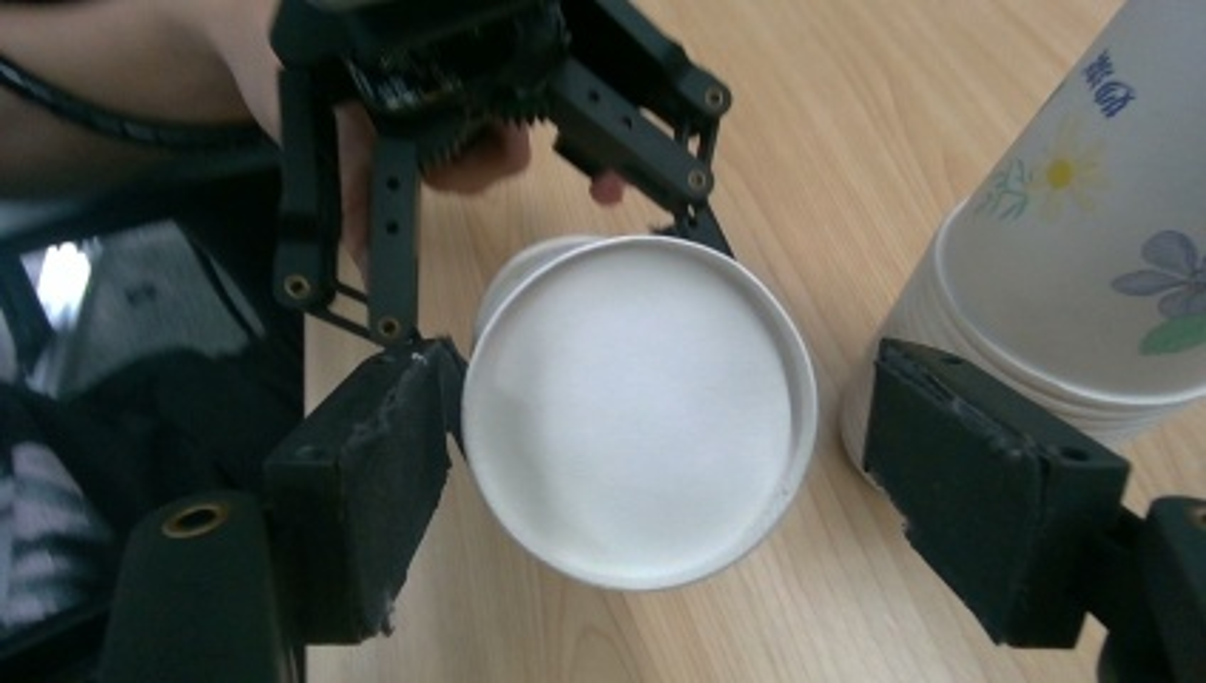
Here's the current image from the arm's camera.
Estimate the cup at (638, 416)'s real width, not how big it looks in the image.
A. 58mm
B. 30mm
A
Range to the cup at (638, 416)?
A. 102mm
B. 51mm
A
